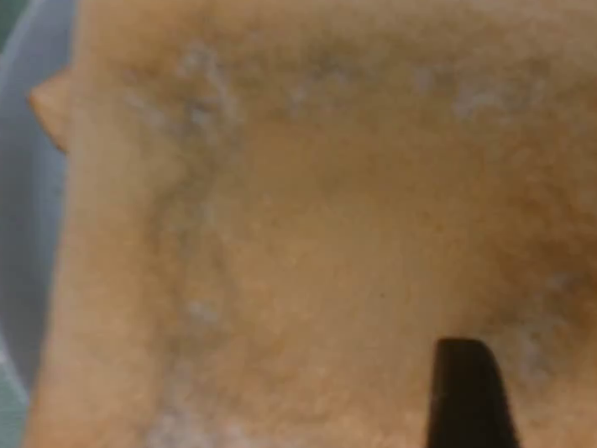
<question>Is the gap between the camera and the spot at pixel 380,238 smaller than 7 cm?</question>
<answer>no</answer>
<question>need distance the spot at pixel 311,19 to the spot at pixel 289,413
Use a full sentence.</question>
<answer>The Euclidean distance from the spot at pixel 311,19 to the spot at pixel 289,413 measures 7.5 cm.</answer>
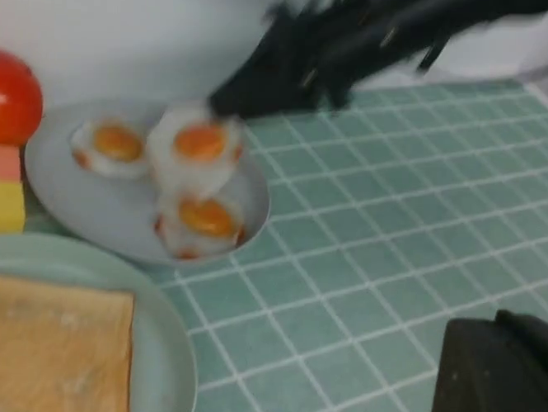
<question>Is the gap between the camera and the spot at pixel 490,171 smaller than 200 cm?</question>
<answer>yes</answer>
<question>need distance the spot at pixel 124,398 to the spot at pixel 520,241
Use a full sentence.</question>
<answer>The Euclidean distance from the spot at pixel 124,398 to the spot at pixel 520,241 measures 44.4 cm.</answer>
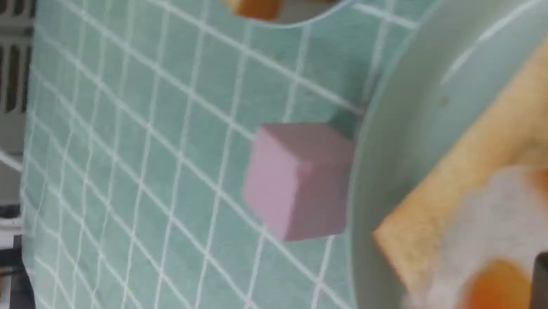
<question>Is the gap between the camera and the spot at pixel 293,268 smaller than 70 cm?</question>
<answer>yes</answer>
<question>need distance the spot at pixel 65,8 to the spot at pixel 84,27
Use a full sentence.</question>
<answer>The Euclidean distance from the spot at pixel 65,8 to the spot at pixel 84,27 measures 6.4 cm.</answer>
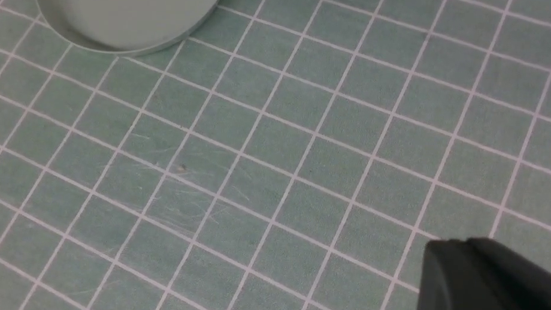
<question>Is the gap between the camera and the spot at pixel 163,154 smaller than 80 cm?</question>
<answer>yes</answer>
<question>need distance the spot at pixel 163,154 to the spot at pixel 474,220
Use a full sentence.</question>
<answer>The Euclidean distance from the spot at pixel 163,154 to the spot at pixel 474,220 measures 24.7 cm.</answer>
